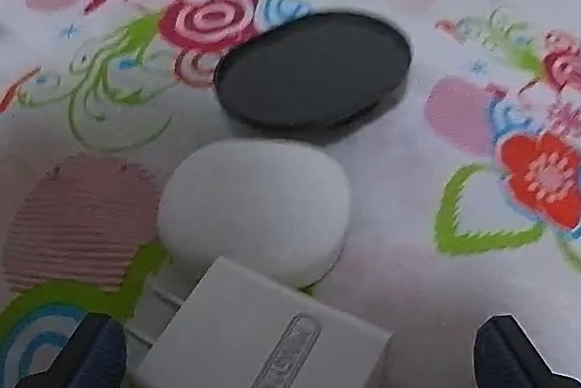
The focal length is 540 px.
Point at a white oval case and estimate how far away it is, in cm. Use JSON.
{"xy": [256, 212], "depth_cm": 14.2}
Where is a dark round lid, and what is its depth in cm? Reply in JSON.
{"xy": [313, 83], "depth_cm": 17.9}
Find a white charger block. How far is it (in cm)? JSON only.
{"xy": [265, 382], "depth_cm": 10.3}
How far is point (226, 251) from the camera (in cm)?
13.8
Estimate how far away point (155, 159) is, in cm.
18.2
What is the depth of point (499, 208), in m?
0.158
